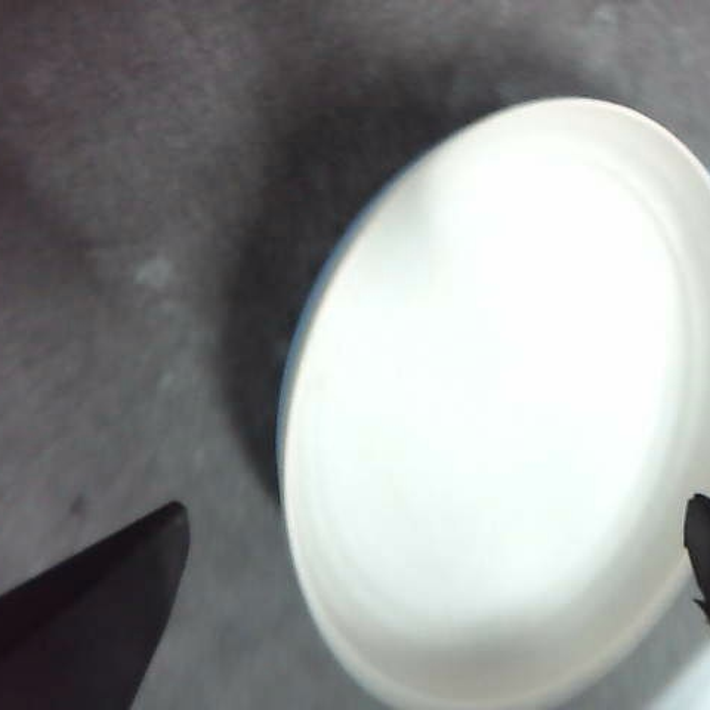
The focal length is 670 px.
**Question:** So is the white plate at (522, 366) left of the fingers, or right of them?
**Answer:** right

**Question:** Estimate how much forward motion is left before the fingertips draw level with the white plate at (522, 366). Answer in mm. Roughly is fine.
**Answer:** 120

